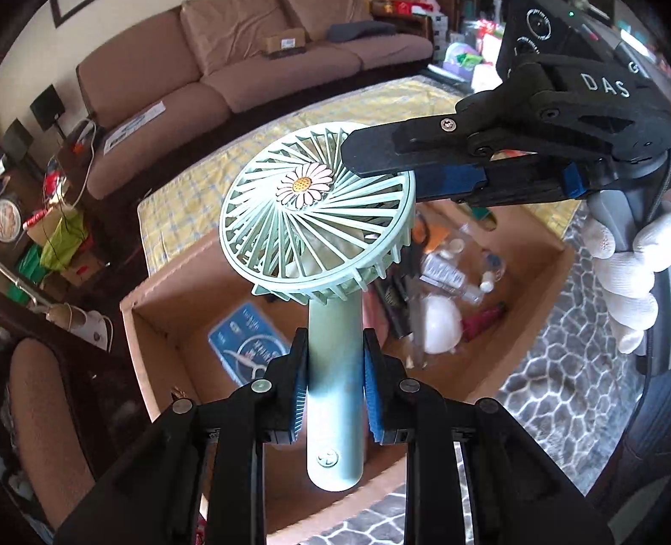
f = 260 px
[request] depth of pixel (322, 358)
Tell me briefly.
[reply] Relative to the camera, pixel (322, 358) sits at a depth of 10.1 centimeters.
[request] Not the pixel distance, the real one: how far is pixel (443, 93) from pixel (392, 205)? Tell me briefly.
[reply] The real-world distance between pixel (443, 93) and pixel (392, 205) is approximately 67.4 centimeters.
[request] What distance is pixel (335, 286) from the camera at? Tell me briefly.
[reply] The z-distance from the camera to pixel (335, 286) is 9.2 centimeters.
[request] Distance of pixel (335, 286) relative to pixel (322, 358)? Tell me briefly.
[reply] The distance of pixel (322, 358) from pixel (335, 286) is about 3.1 centimeters.
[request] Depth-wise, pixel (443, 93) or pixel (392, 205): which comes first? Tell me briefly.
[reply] Measured from the camera, the closer of pixel (443, 93) and pixel (392, 205) is pixel (392, 205).
